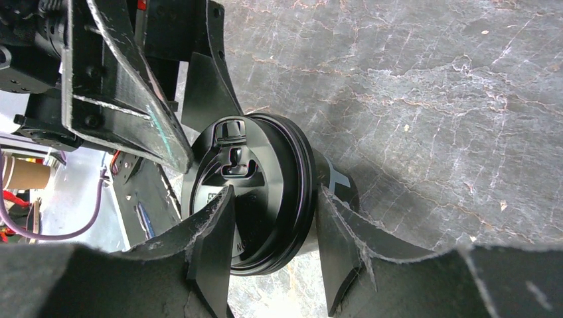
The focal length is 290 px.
Operator: How far ahead of the fingertips, in the direction they point, is the black lid @ (251, 158) in millimetres? Format: JSON
Robot: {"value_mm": 9}
Operator: Which direction, left or right, aligns the end effector with the black lid @ (251, 158)? Format: JSON
Robot: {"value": "left"}
